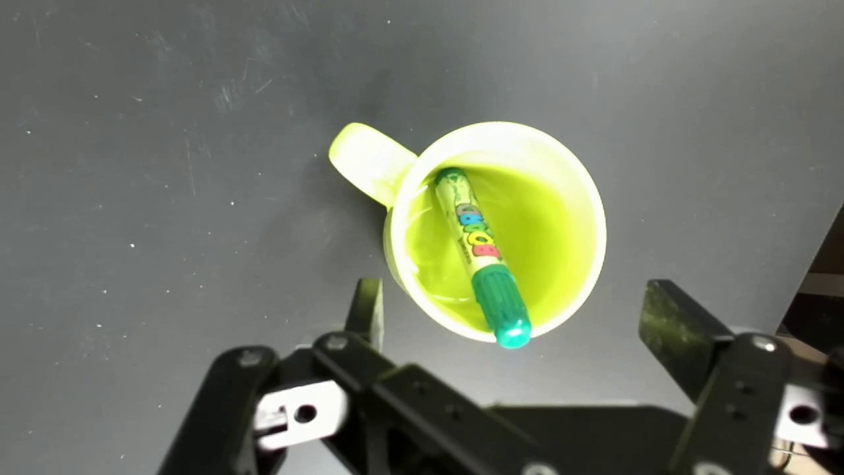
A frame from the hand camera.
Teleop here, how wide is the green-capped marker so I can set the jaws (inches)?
0.6 inches
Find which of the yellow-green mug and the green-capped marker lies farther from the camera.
the yellow-green mug
